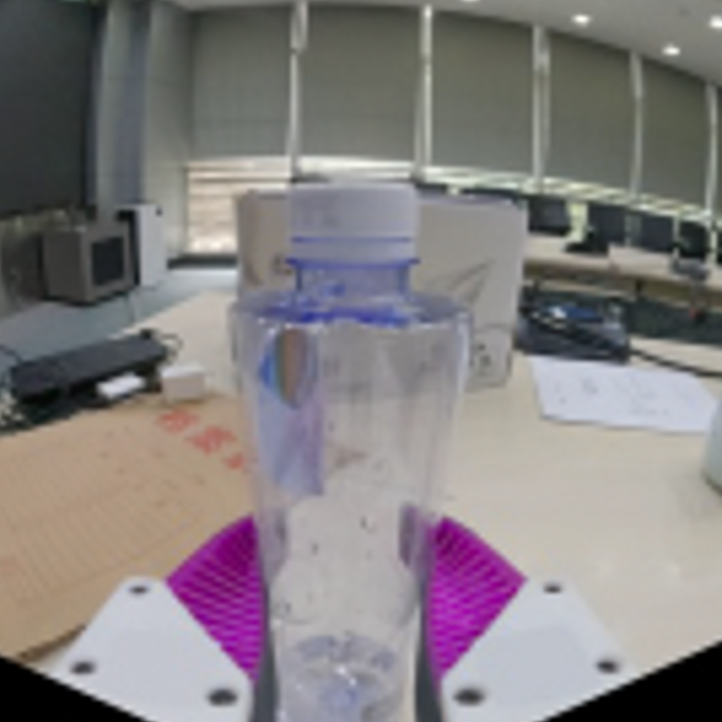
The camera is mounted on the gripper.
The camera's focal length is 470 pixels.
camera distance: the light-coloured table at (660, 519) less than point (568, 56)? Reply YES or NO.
YES
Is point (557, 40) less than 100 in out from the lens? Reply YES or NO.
NO
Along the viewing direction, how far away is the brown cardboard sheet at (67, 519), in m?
0.288
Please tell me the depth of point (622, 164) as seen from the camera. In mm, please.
4732
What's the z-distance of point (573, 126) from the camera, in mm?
4600
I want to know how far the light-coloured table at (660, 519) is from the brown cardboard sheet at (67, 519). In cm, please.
47.7
